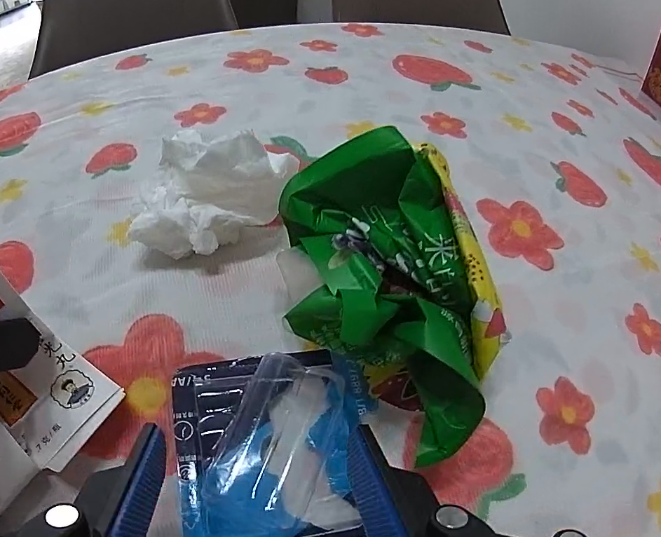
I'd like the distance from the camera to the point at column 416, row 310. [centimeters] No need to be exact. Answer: 12 centimeters
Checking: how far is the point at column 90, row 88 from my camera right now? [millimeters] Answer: 310 millimeters
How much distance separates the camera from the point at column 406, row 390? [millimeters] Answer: 152 millimeters
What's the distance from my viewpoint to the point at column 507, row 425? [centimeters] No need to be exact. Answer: 16 centimeters
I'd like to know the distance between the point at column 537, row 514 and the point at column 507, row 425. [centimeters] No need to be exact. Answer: 4 centimeters
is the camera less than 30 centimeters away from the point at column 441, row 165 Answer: Yes
